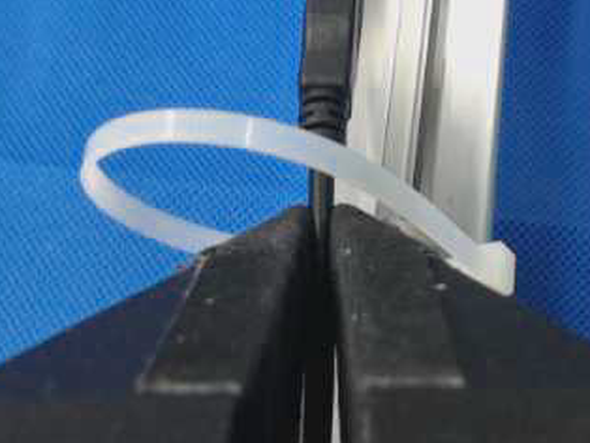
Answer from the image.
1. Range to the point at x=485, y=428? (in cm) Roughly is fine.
8 cm
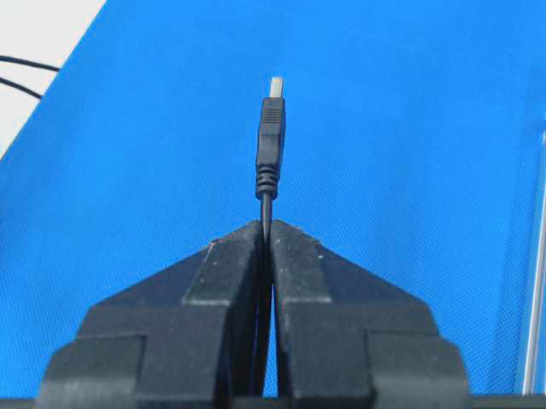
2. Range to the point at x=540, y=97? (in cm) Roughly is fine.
28 cm
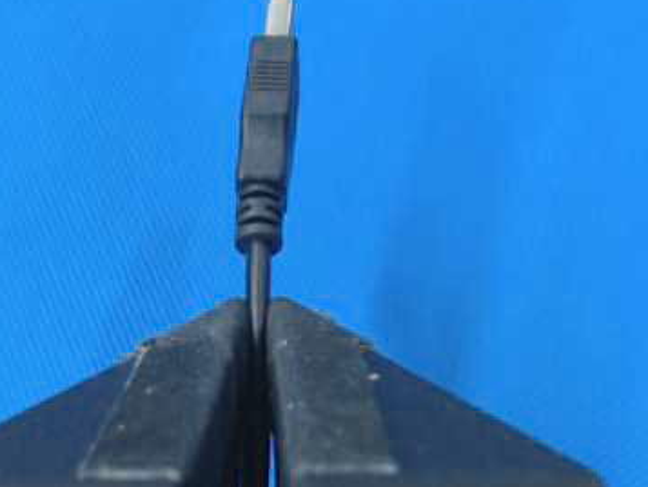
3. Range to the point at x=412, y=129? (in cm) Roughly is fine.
24 cm
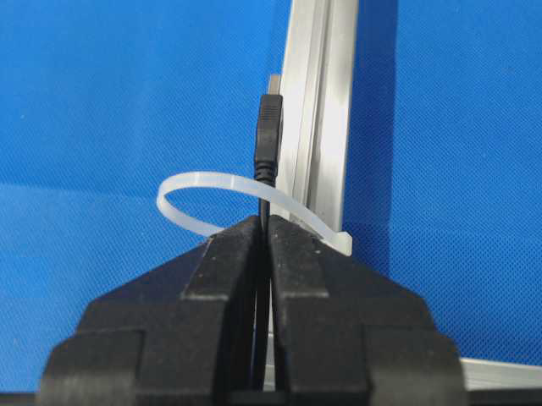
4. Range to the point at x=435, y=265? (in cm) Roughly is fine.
22 cm
